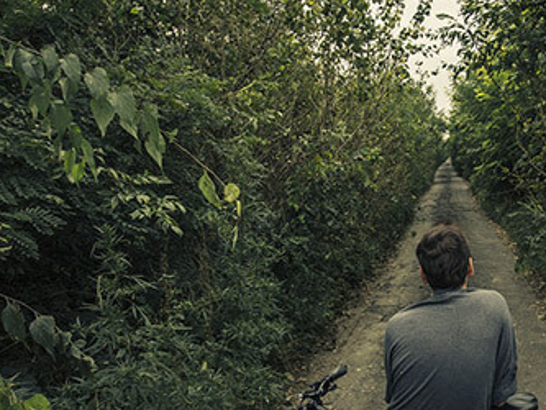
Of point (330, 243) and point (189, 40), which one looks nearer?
point (189, 40)

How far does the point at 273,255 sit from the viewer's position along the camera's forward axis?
5.70m

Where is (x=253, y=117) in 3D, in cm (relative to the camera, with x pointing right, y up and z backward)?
(-10, 77, -474)

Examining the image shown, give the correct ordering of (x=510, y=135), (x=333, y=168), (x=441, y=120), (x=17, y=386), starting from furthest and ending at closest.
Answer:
1. (x=441, y=120)
2. (x=510, y=135)
3. (x=333, y=168)
4. (x=17, y=386)

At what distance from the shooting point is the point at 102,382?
3245 millimetres

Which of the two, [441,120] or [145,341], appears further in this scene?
[441,120]

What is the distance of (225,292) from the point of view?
4.71 meters

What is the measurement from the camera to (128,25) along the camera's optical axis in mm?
5011

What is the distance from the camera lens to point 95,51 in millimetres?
4652

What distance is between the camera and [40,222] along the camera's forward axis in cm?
365

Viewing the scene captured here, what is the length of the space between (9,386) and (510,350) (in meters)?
1.76

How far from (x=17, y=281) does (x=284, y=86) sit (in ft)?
12.4

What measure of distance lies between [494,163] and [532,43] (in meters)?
5.90

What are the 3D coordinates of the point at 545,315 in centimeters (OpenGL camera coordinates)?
(394, -159, -618)

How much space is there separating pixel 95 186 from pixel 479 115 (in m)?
11.2

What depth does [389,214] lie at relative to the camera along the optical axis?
11750 millimetres

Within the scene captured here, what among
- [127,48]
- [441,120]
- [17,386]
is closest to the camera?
[17,386]

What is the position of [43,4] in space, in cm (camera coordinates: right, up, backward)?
(-166, 152, -467)

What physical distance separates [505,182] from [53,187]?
12.8 m

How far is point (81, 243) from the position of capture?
428 centimetres

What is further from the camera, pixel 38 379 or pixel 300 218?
pixel 300 218

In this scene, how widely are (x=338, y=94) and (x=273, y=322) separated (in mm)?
3637

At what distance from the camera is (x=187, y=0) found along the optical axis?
16.9ft
